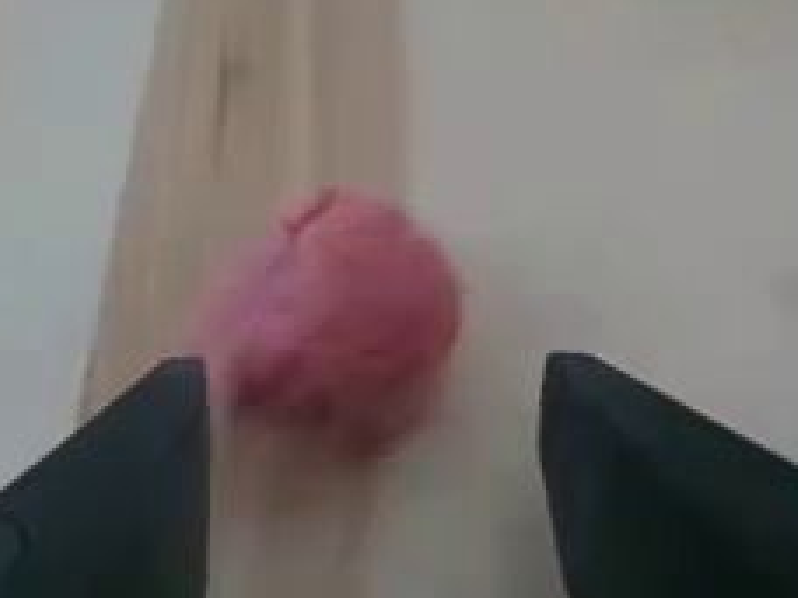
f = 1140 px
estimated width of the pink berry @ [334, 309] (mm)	25
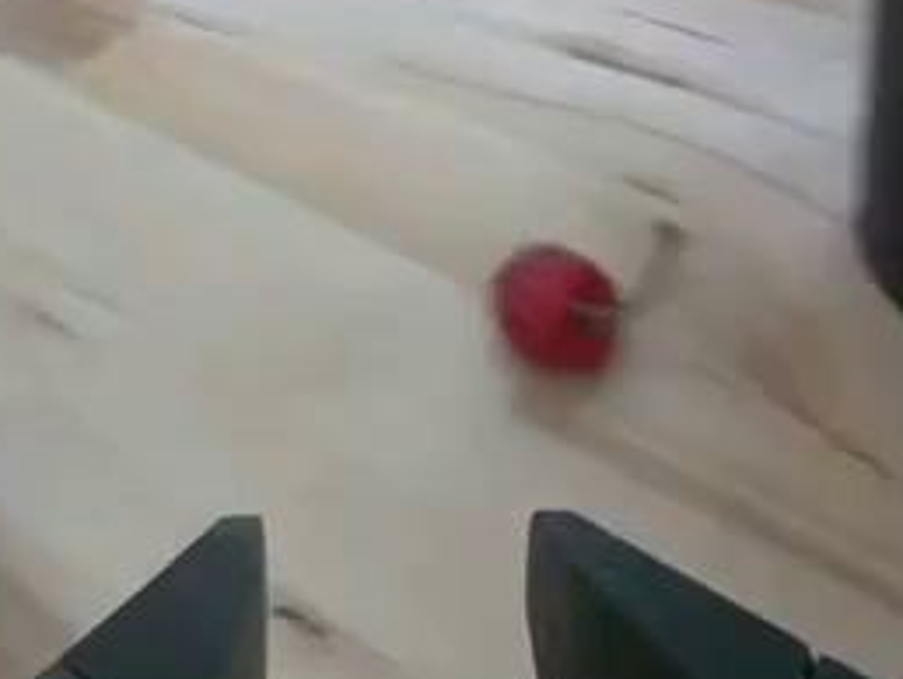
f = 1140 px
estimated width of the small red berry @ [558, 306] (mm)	22
